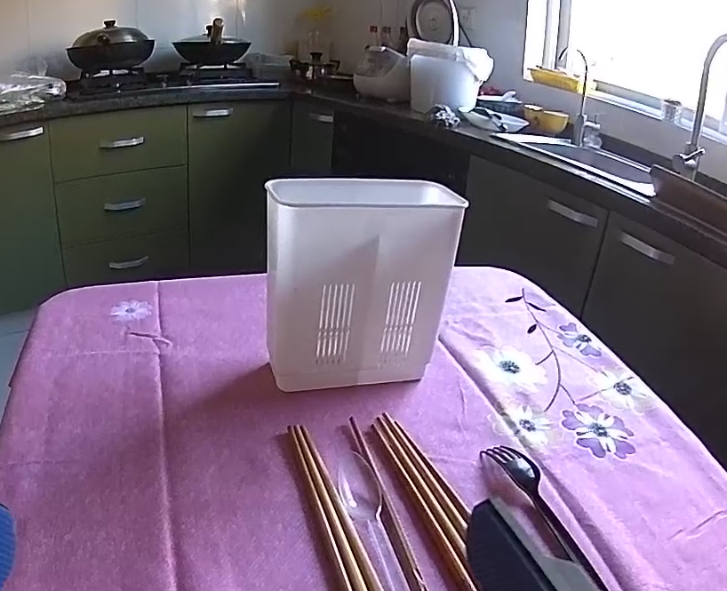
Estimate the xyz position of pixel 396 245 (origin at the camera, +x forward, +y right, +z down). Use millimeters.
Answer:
(391, 24, -36)

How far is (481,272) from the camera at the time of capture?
699 millimetres

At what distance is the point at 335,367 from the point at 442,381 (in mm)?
102

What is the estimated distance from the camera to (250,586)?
26.4 centimetres

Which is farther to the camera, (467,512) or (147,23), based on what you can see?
(147,23)

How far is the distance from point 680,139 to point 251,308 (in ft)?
4.509

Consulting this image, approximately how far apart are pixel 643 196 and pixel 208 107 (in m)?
1.386

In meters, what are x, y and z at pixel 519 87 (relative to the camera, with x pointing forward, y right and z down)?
(1.743, 0.562, -0.711)

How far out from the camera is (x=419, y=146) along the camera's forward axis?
4.657ft

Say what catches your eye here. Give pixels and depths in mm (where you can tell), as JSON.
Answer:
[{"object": "clear spoon", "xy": [371, 525]}, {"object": "white utensil holder", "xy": [362, 285], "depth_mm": 399}]

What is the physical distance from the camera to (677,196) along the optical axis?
92.9 cm

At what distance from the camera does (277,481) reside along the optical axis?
0.341 meters

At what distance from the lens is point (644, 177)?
1.282m

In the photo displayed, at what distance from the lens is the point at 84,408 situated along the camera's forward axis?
1.224 ft

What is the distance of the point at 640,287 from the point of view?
95.9cm

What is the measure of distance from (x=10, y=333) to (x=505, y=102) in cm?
180.8

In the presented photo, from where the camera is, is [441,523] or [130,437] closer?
[441,523]

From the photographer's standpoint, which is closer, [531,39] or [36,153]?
[36,153]
